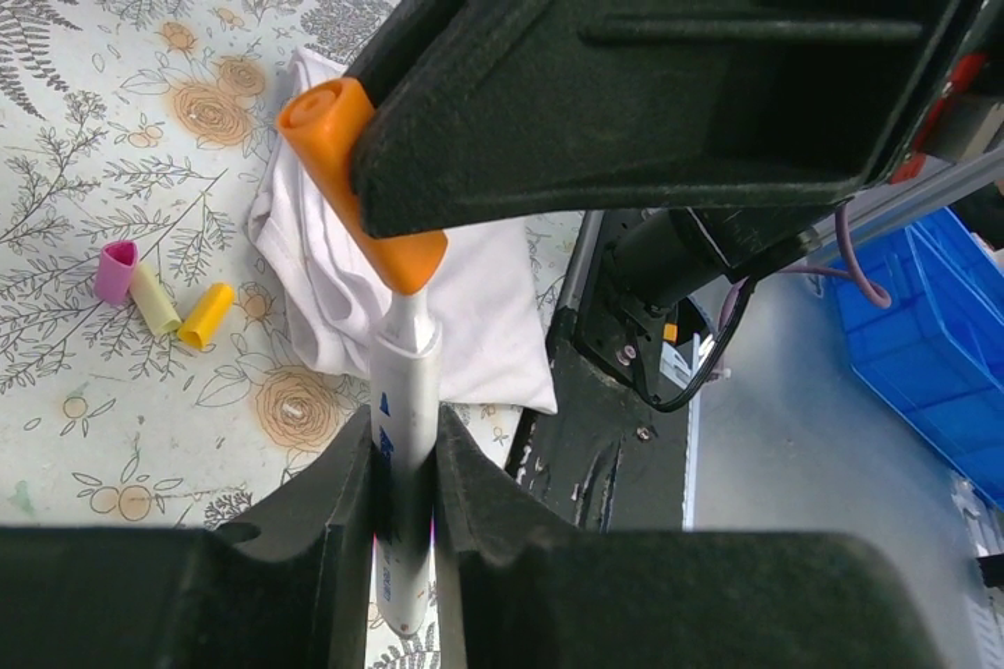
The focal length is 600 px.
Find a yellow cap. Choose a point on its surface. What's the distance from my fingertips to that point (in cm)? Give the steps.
Where the fingertips would meet: pixel (404, 419), depth ≈ 14.9 cm
Yellow cap: pixel (201, 324), depth ≈ 25.1 cm
Ahead = object depth - fingertip depth = 25.1 - 14.9 = 10.2 cm
Right of the fingertips ≈ -8.7 cm
Down from the fingertips ≈ -2.6 cm
Distance = √(ahead² + right² + down²) = √(10.2² + (-8.7)² + (-2.6)²) = 13.7 cm
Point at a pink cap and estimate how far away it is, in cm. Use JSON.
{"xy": [119, 254], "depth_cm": 23.0}
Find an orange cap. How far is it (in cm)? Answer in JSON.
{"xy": [324, 117], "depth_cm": 7.4}
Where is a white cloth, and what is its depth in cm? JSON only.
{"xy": [497, 372], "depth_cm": 31.2}
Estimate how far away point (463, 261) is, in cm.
33.5
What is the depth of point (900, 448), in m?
0.596
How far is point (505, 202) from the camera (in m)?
0.082
